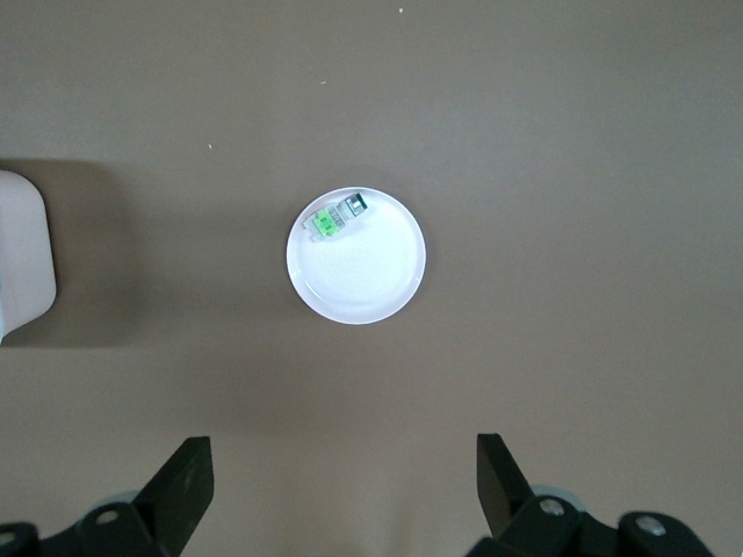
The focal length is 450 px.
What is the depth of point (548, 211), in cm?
60.4
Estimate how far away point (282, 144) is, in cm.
58.2
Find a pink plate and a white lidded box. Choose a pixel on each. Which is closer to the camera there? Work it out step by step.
Pink plate: at (361, 280), depth ≈ 62.0 cm
White lidded box: at (23, 257), depth ≈ 53.9 cm
Depths: 53.9 < 62.0
Closer to the camera: white lidded box
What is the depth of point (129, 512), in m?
0.106
